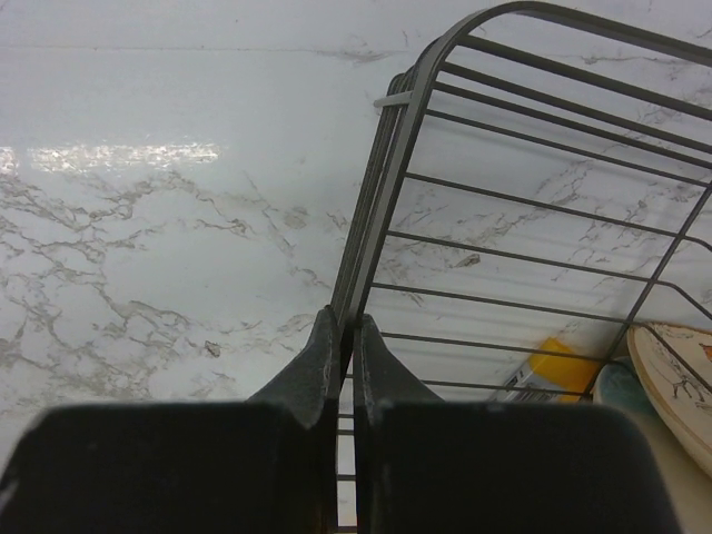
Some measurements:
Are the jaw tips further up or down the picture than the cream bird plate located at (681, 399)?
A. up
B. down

A.

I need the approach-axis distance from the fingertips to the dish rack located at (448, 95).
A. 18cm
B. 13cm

B.

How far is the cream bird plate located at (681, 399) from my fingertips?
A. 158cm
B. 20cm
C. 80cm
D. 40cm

B.

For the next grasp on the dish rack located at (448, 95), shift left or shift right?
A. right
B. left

A.

